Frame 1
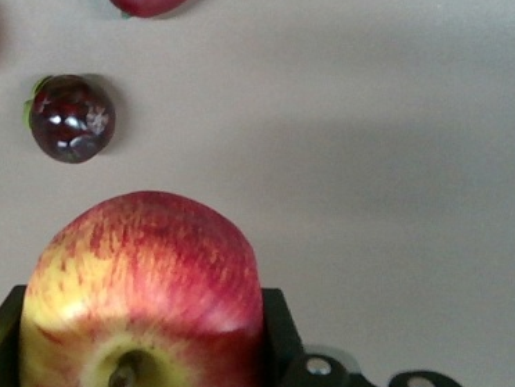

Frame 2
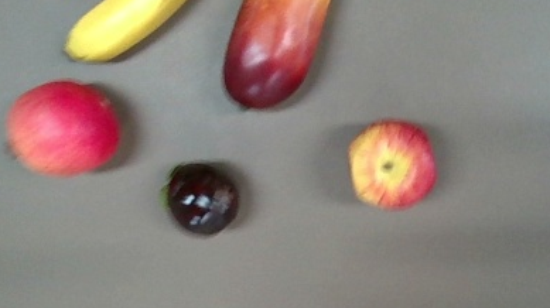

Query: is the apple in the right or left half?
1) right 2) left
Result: 1)
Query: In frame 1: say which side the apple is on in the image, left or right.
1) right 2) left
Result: 2)
